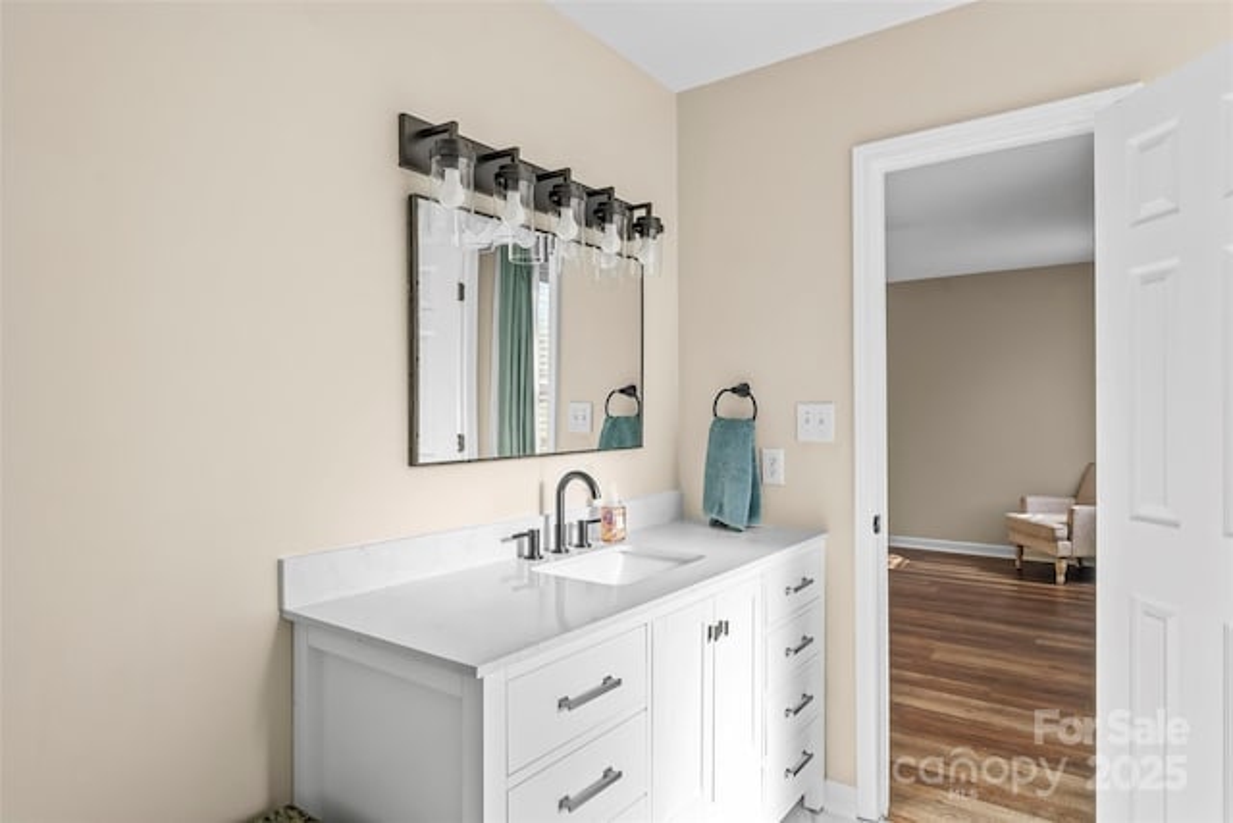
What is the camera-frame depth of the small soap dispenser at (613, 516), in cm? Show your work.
Edge pixels: (606, 496), (613, 543)
Actual size across the line of sight ≈ 14.0 cm
Apparent size = √((613 − 606)² + (543 − 496)²) = 48 px
Focal length ≈ 760 px
Distance from the camera = focal length × actual size ÷ apparent size = 760 × 14.0 ÷ 48 = 221.7 cm
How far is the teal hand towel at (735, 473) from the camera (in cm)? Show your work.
Edge pixels: (737, 417), (732, 529)
Actual size across the line of sight ≈ 36.8 cm
Apparent size = √((737 − 732)² + (529 − 417)²) = 112 px
Distance from the camera = focal length × actual size ÷ apparent size = 760 × 36.8 ÷ 112 = 249.7 cm
